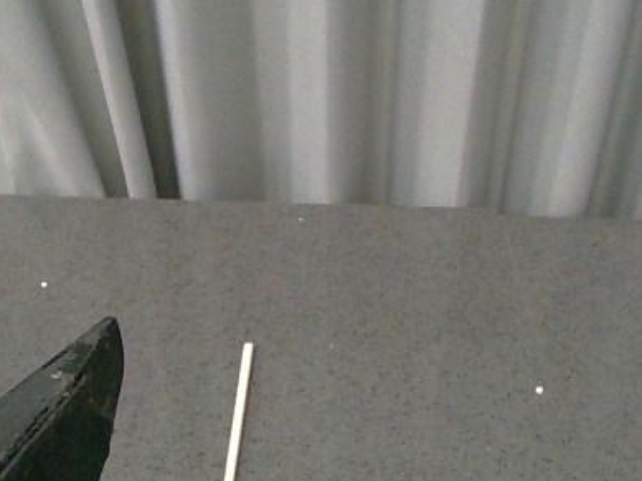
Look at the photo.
Input: Check whether the distance from the camera to the surface at (575, 260) is below 100 cm. True or false?
Output: true
Input: What's the distance to the surface at (438, 129) from the camera position? Answer in a sentence.
Output: It's 64.3 cm away.
Input: How far off is the surface at (548, 35) from whoever took this picture? Answer in a sentence.
Output: I'd say 59.8 cm.
Input: How much farther from the camera is the surface at (269, 166) than the surface at (71, 466)? Tell me briefly.
Output: 62.3 cm, approximately.
